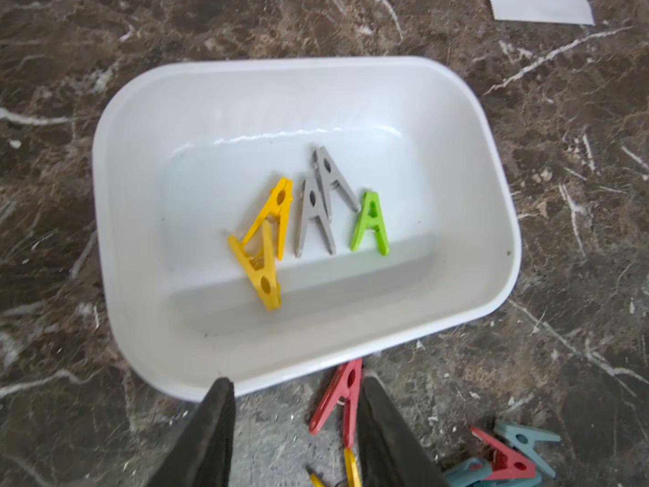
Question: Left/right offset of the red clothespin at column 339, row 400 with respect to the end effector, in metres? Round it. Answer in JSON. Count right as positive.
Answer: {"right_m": 0.03}

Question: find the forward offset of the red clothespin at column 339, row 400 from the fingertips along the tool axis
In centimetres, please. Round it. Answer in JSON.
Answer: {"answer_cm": 8}

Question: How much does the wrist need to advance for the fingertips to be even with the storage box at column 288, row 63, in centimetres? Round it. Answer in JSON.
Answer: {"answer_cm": 14}

